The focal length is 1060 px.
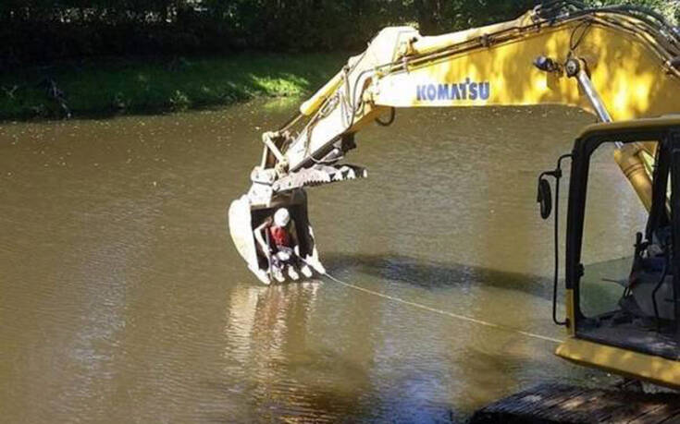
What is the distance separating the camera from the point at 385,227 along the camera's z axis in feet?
43.3

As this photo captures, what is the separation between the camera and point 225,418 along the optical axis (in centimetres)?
748

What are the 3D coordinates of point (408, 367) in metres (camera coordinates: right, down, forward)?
(0.55, 1.25, 8.53)

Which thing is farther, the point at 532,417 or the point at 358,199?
the point at 358,199

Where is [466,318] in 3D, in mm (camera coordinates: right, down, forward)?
(1174, 986, 9789)

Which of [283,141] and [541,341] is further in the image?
[283,141]

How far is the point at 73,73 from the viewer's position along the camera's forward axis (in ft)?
89.5

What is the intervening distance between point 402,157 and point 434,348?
404 inches

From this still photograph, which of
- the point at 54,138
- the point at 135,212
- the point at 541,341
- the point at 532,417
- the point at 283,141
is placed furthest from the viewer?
the point at 54,138

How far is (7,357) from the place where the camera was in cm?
867

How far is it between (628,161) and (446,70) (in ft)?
9.53

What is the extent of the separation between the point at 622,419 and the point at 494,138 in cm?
1735

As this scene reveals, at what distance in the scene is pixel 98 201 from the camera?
14.5 metres

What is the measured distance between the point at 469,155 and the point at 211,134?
19.6ft

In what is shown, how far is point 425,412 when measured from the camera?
24.9ft

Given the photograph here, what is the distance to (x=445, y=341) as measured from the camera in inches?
360

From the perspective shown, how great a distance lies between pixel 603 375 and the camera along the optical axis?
331 inches

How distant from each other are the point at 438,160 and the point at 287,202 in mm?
7905

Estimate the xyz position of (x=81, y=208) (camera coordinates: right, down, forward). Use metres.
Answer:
(-3.46, -0.05, 14.15)

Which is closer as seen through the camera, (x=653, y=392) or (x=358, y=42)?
(x=653, y=392)

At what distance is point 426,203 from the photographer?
47.6 ft

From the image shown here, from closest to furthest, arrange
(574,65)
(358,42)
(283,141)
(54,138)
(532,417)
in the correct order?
(532,417) < (574,65) < (283,141) < (54,138) < (358,42)

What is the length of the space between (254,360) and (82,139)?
1343cm
